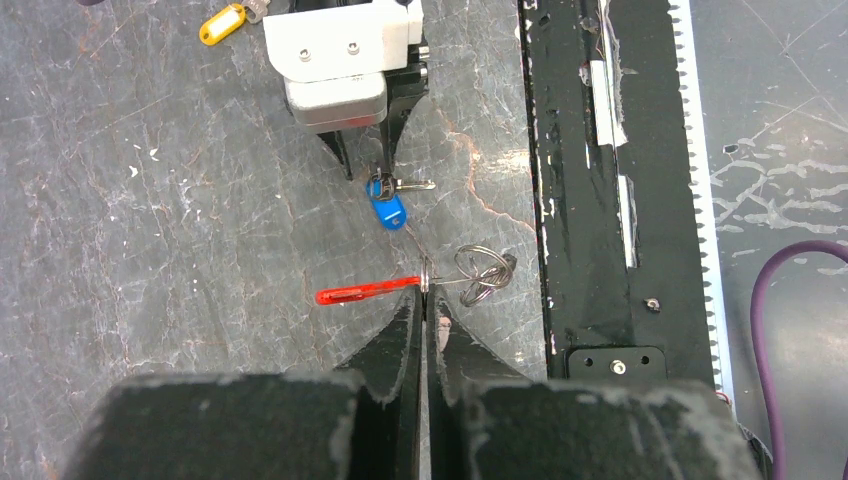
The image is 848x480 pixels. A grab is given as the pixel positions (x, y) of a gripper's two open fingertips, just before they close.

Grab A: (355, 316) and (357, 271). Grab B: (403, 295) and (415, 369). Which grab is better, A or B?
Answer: A

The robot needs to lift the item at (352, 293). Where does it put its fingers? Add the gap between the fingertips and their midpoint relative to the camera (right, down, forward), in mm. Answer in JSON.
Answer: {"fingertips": [[352, 266], [363, 319]], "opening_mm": 29, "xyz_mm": [-40, 28, 235]}

